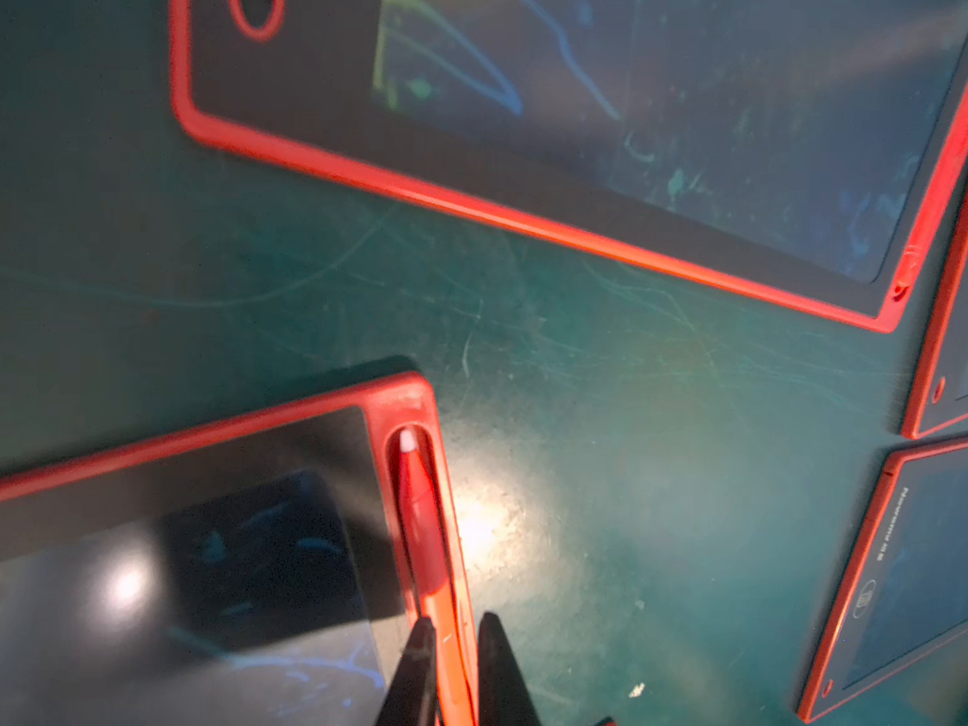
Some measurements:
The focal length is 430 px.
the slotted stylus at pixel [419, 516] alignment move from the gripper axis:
Left 0.8 cm / up 2.0 cm.
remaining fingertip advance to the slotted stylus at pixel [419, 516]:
1.0 cm.
